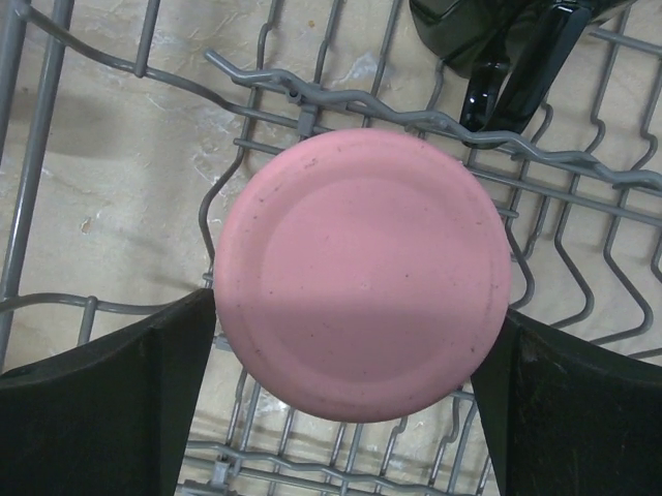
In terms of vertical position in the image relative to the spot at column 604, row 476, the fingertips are further up.
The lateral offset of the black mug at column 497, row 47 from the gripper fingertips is 0.066m to the right.
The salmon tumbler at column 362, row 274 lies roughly 0.054m from the fingertips.
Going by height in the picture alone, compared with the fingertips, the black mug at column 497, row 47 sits higher.
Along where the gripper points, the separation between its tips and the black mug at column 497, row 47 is 0.085m.
